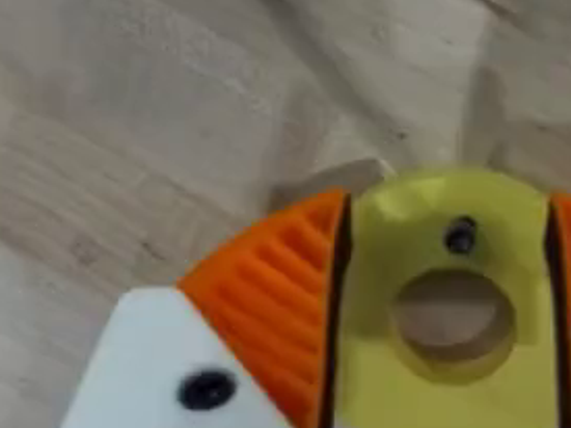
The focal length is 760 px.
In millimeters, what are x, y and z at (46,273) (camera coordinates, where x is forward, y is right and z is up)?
(258, -74, -18)

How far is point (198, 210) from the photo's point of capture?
24.1 cm

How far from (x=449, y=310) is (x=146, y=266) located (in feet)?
0.314

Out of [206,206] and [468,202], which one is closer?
[468,202]

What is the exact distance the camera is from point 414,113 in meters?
0.218

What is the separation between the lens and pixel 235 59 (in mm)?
226

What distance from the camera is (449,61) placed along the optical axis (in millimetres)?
212

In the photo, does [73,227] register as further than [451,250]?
Yes

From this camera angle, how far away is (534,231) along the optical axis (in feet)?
0.666

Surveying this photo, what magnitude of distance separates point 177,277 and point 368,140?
2.98 inches

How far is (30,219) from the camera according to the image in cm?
25.5

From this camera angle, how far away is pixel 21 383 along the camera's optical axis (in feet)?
0.890

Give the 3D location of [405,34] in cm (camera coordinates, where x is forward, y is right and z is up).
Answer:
(21.3, 3.4, 5.1)

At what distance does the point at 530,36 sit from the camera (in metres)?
0.205

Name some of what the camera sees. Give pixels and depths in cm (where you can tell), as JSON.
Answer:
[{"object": "small dark screw", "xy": [459, 235], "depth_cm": 20.5}, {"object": "yellow ring-shaped disc", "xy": [449, 345]}]

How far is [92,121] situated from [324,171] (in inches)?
2.81
